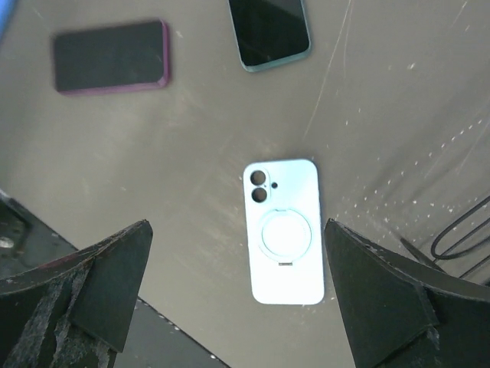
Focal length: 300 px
Input: So how far away from us is the blue phone at pixel column 271, row 27 in this picture? Measure in cm.
Output: 29.8 centimeters.
Input: left or right of the jaws: the blue phone at pixel column 271, row 27
Output: Right.
